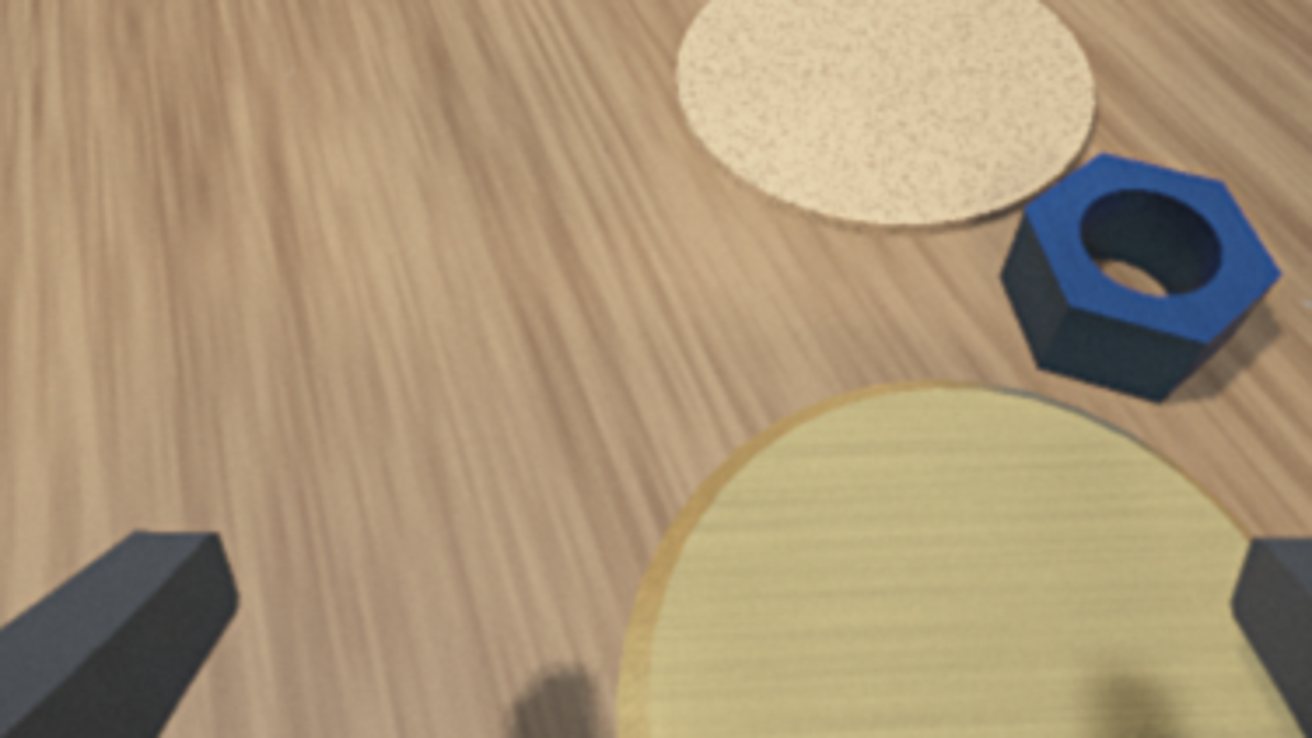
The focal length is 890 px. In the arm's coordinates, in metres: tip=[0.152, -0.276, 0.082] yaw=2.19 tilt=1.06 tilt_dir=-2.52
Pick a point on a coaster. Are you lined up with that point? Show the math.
Coaster: at (883, 92)
Spot straight below the gripper: (740, 630)
Error right in the image ≈ 0.033 m
Error up in the image ≈ 0.130 m
Image right, in the arm's axes = (cos(yaw), sin(yaw)) = (cos(2.19), sin(2.19)) = (-0.580, 0.814)
Image up, in the arm's axes = (-sin(yaw), cos(yaw)) = (-0.814, -0.580)
Move = error right × image right + error up × image up = 0.033 × (-0.580, 0.814) + 0.130 × (-0.814, -0.580) = (-0.125, -0.049) m
New position = tip + move = (0.152, -0.276) + (-0.125, -0.049) = (0.027, -0.325) m
Distance to move = √((-0.125)² + (-0.049)²) = 0.134 m
Lined up (within 0.02 m)? 0.134 ≥ 0.02, so no
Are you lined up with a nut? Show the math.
Nut: at (1149, 239)
Spot straight below the gripper: (740, 630)
Error right in the image ≈ 0.079 m
Error up in the image ≈ 0.083 m
Image right, in the arm's axes = (cos(yaw), sin(yaw)) = (cos(2.19), sin(2.19)) = (-0.580, 0.814)
Image up, in the arm's axes = (-sin(yaw), cos(yaw)) = (-0.814, -0.580)
Move = error right × image right + error up × image up = 0.079 × (-0.580, 0.814) + 0.083 × (-0.814, -0.580) = (-0.113, 0.016) m
New position = tip + move = (0.152, -0.276) + (-0.113, 0.016) = (0.039, -0.260) m
Distance to move = √((-0.113)² + 0.016²) = 0.114 m
Lined up (within 0.02 m)? 0.114 ≥ 0.02, so no
